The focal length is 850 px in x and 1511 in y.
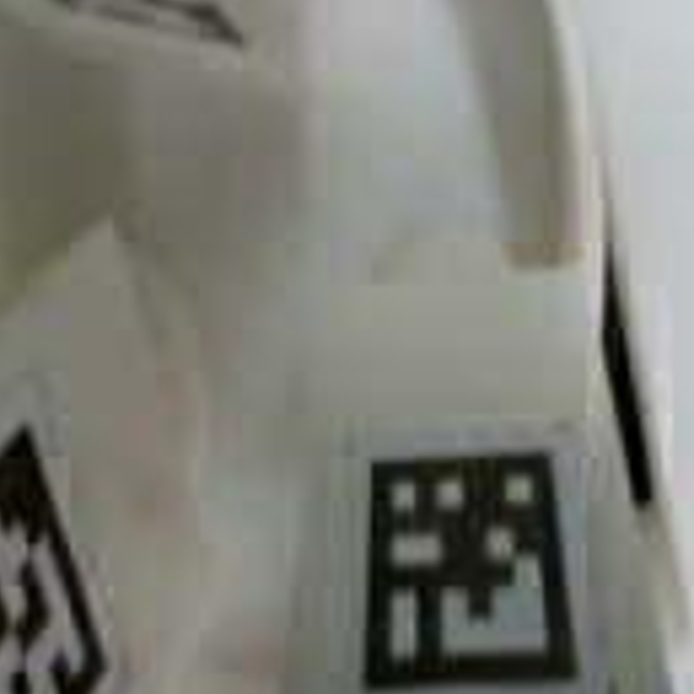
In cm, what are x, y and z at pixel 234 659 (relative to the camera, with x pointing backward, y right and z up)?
(-15.2, -2.0, -3.1)

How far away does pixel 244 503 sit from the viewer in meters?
0.149

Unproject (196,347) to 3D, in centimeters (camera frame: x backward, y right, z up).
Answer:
(-14.6, -2.5, 0.0)

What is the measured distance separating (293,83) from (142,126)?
2.5 centimetres

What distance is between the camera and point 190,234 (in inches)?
5.63

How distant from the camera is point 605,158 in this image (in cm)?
11.2

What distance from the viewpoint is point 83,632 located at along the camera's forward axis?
107 millimetres

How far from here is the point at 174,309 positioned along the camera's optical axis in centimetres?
14.4

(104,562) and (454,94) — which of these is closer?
(104,562)

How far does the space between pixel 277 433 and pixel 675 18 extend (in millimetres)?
74

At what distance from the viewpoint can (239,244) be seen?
0.142 meters

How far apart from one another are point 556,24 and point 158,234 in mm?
69

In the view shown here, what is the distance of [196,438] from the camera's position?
14.5 cm

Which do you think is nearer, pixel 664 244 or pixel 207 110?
pixel 664 244

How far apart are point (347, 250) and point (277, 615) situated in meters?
0.040

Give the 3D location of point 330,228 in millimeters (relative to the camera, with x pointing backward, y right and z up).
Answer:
(-140, -3, 11)

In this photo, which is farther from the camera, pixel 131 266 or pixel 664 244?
pixel 131 266

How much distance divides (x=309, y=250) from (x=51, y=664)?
0.056 m

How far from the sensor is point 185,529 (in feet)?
0.410

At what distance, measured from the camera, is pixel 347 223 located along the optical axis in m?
0.139
